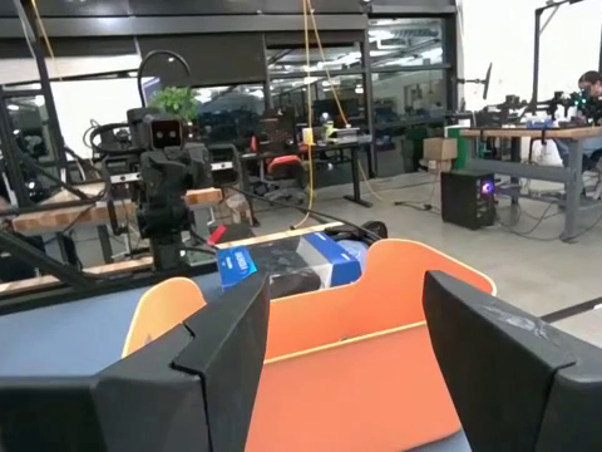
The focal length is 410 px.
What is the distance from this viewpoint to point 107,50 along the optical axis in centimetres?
407.5

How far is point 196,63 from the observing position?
4.332m

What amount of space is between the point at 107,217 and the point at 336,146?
3.020m

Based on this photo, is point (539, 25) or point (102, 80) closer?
point (539, 25)

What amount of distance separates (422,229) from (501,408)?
3.627 m

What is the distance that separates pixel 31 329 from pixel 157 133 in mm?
332

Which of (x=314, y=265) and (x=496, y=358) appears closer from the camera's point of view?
(x=496, y=358)

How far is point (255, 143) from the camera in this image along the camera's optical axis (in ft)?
13.887

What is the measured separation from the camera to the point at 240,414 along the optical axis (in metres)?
0.080

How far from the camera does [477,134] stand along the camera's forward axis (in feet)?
11.576

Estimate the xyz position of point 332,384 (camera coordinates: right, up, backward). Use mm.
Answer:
(20, -99, -255)

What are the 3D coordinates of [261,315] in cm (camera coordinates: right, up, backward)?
(-0.9, -2.0, -9.4)

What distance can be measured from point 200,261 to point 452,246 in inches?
105.37

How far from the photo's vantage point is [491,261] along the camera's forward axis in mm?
2694

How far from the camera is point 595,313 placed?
1948 millimetres

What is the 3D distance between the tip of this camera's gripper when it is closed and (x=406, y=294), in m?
0.342

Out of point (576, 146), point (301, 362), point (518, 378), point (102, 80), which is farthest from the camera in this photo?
point (102, 80)

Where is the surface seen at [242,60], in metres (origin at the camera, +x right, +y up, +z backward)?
(-0.635, 1.810, -4.472)

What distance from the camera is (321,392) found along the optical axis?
0.837 ft

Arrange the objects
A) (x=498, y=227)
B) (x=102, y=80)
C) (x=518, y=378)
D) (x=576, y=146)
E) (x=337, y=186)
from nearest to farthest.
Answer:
(x=518, y=378) → (x=576, y=146) → (x=498, y=227) → (x=102, y=80) → (x=337, y=186)

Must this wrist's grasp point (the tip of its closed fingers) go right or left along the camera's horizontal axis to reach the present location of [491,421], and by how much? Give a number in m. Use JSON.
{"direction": "right", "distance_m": 0.020}

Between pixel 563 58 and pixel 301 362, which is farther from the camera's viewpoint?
pixel 563 58

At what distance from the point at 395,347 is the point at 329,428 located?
7.1 cm

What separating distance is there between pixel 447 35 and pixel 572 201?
133.88 inches

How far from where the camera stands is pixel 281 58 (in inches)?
182.54

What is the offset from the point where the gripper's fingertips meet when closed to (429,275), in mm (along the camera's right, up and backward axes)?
(18, 5, 5)

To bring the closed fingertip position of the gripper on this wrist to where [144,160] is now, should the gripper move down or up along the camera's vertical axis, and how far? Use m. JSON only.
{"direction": "up", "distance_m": 0.103}
